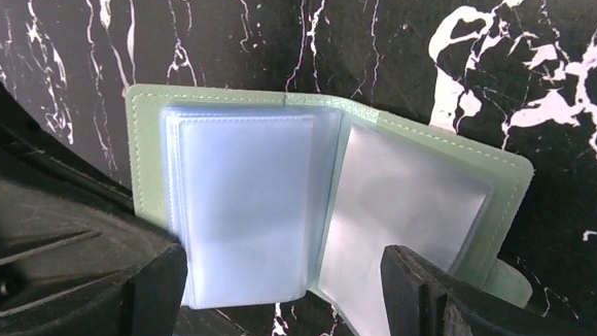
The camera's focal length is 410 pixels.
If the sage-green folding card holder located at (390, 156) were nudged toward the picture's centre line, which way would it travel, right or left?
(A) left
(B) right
(A) left
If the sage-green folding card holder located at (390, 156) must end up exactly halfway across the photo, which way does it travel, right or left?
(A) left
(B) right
(A) left
